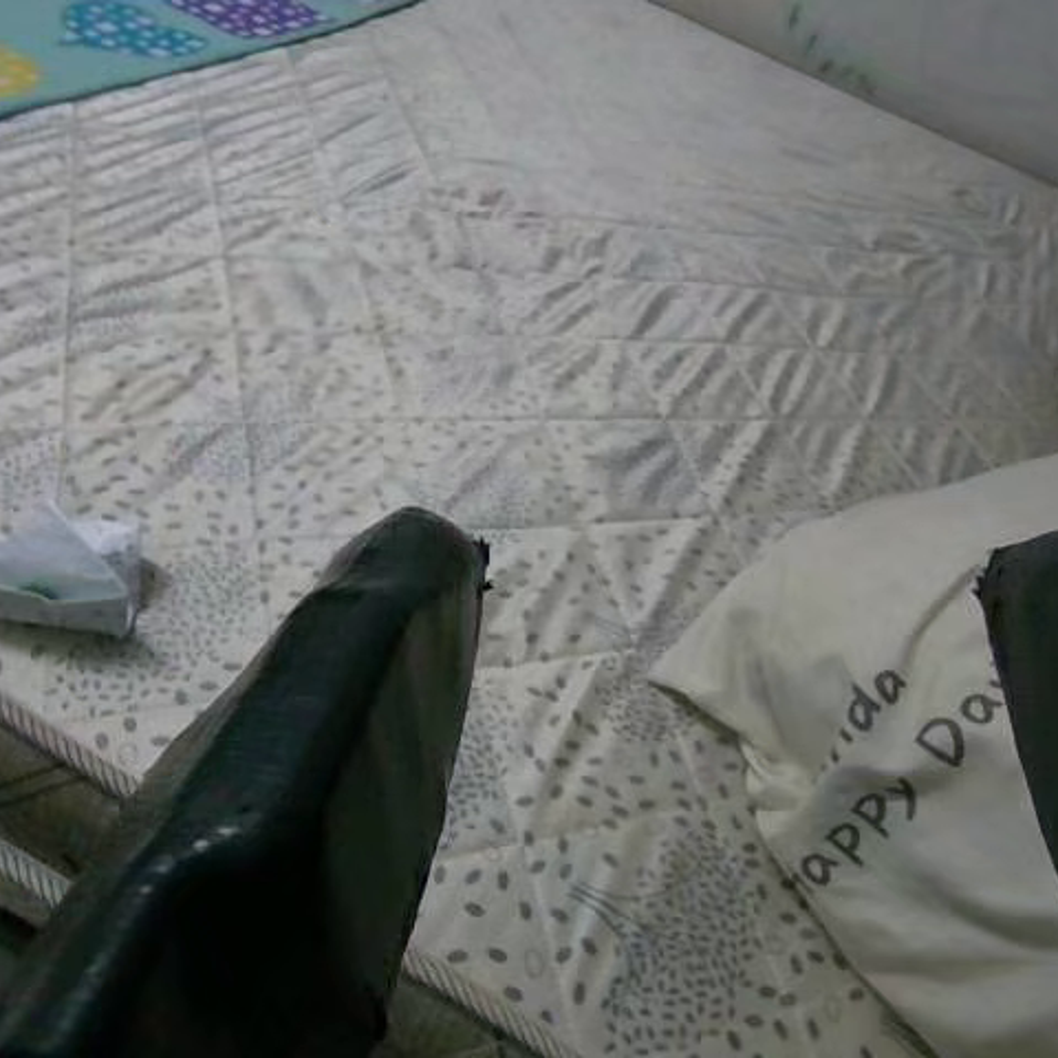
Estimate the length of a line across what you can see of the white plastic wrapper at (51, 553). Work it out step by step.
Real size: about 5.7 cm
Edges: (41, 625), (58, 509)
Size in the image = sqrt((58 - 41)^2 + (625 - 509)^2) = 117 px
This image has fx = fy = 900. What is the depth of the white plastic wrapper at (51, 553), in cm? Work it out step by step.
Depth = focal length * real size / size in the image = 900 * 5.7 / 117 = 43.8 cm
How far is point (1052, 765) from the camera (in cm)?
9.0
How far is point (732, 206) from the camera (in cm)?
97.9
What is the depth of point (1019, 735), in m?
0.10
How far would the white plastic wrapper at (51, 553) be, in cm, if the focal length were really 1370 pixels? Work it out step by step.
Depth = focal length * real size / size in the image = 1370 * 5.7 / 117 = 66.7 cm
